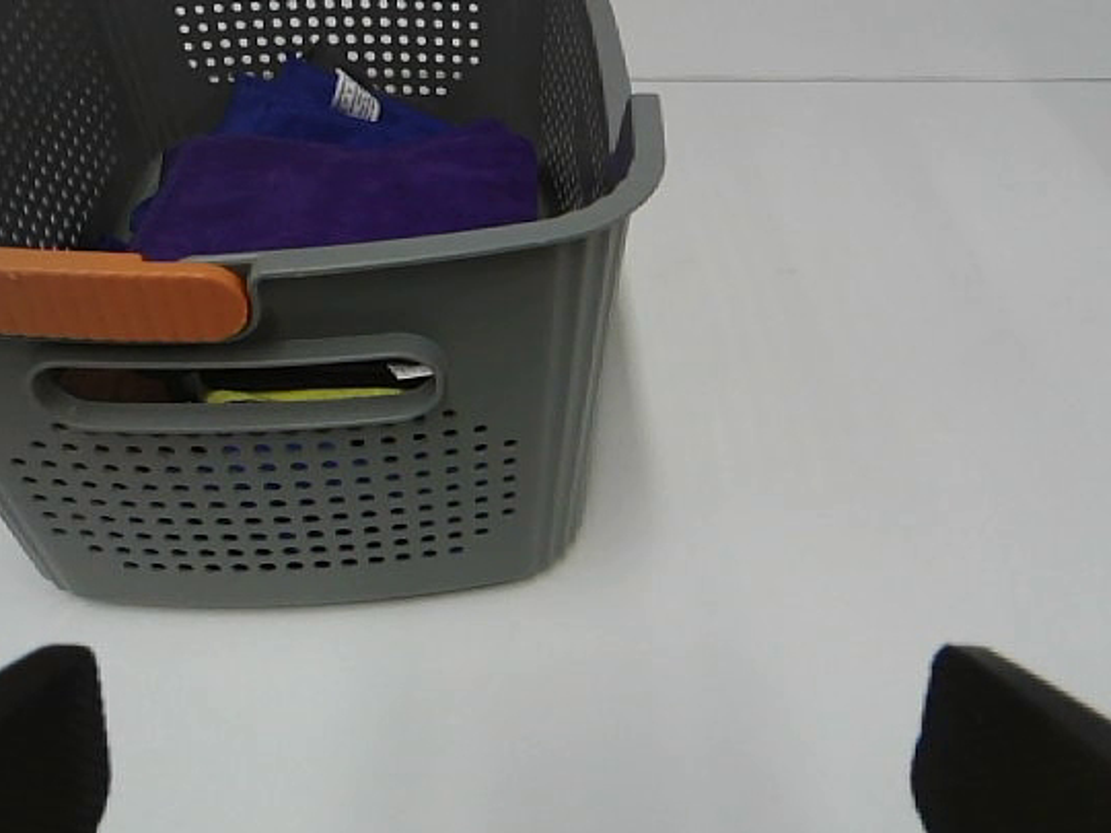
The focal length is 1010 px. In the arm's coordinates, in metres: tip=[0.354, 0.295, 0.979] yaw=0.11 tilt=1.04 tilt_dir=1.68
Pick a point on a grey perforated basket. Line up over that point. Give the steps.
Grey perforated basket: at (317, 441)
Where the gripper would land: below the image
Gap right in the image ≈ -0.060 m
Gap up in the image ≈ 0.155 m
Image right, in the arm's axes = (cos(yaw), sin(yaw)) = (cos(0.11), sin(0.11)) = (0.994, 0.110)
Image up, in the arm's axes = (-sin(yaw), cos(yaw)) = (-0.110, 0.994)
Move = gap right · image right + gap up · image up = -0.060 · (0.994, 0.110) + 0.155 · (-0.110, 0.994) = (-0.077, 0.147) m
Goal = tip + move = (0.354, 0.295) + (-0.077, 0.147) = (0.277, 0.442) m
Distance to move = √((-0.077)² + 0.147²) = 0.166 m
Lined up before moving (within 0.02 m)? 0.166 ≥ 0.02, so no
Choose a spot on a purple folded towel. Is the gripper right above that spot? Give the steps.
Purple folded towel: at (346, 184)
Where the gripper would land: below the image
Gap right in the image ≈ -0.073 m
Gap up in the image ≈ 0.334 m
Image right, in the arm's axes = (cos(yaw), sin(yaw)) = (cos(0.11), sin(0.11)) = (0.994, 0.110)
Image up, in the arm's axes = (-sin(yaw), cos(yaw)) = (-0.110, 0.994)
Move = gap right · image right + gap up · image up = -0.073 · (0.994, 0.110) + 0.334 · (-0.110, 0.994) = (-0.109, 0.324) m
Goal = tip + move = (0.354, 0.295) + (-0.109, 0.324) = (0.245, 0.619) m
Distance to move = √((-0.109)² + 0.324²) = 0.342 m
Lined up (within 0.02 m)? 0.342 ≥ 0.02, so no
